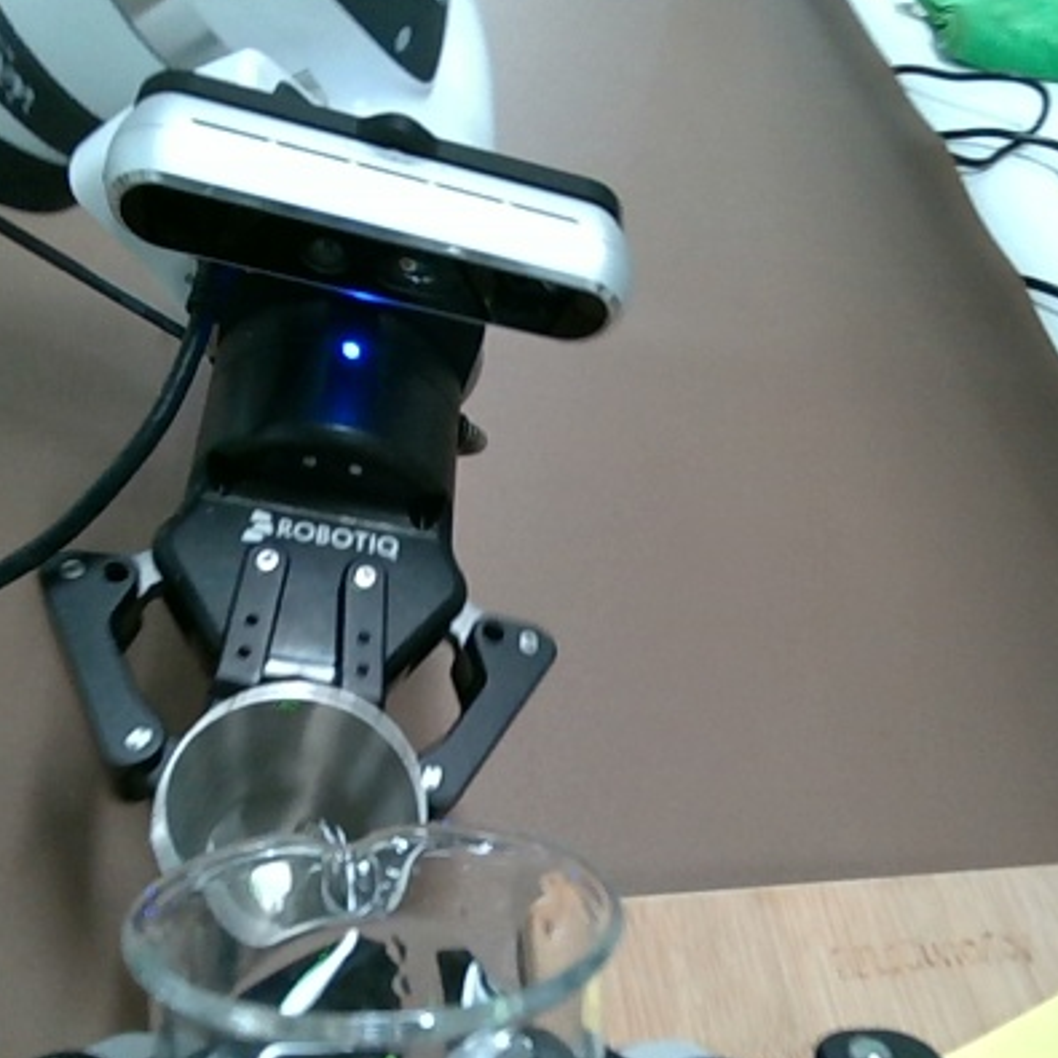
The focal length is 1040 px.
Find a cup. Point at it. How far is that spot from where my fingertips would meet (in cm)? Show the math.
Where the fingertips would meet: pixel (423, 984), depth ≈ 16.4 cm
Cup: pixel (381, 1037), depth ≈ 10.7 cm
Ahead = object depth - fingertip depth = 10.7 - 16.4 = -5.7 cm
Right of the fingertips ≈ -0.1 cm
Down from the fingertips ≈ -1.5 cm
Total distance = sqrt(ahead^2 + right^2 + down^2) = sqrt((-5.7)^2 + (-0.1)^2 + (-1.5)^2) = 5.9 cm
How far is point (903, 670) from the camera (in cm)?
40.7
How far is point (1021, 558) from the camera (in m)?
0.457
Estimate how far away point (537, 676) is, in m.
0.241
